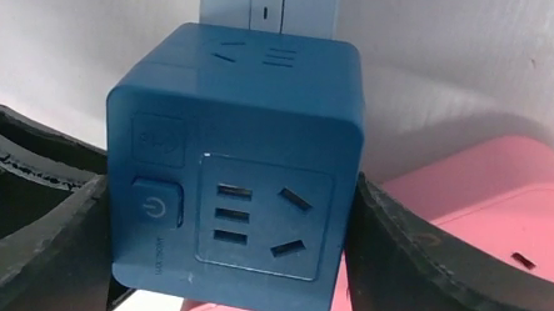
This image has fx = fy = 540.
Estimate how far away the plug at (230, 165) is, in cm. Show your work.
Real size ~ 5.7 cm
Edges: (108, 145), (354, 186)
Size in the image = sqrt((354 - 108)**2 + (186 - 145)**2) = 249 px
Depth = focal length * real size / size in the image = 540 * 5.7 / 249 = 12.4 cm
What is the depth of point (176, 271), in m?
0.135
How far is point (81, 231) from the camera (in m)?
0.108
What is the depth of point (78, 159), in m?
0.175
